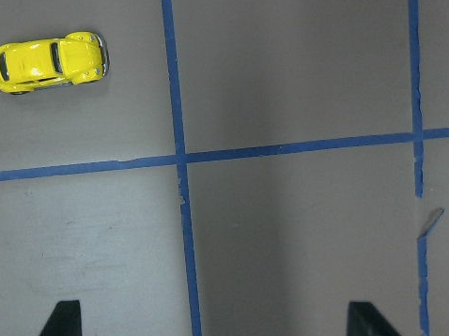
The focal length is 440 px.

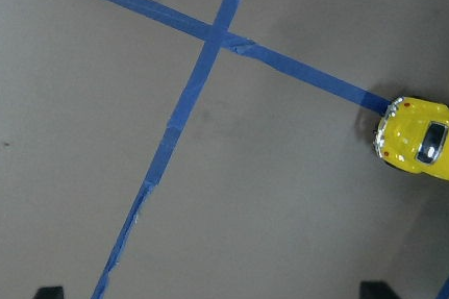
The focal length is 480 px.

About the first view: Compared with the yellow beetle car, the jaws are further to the right in the image.
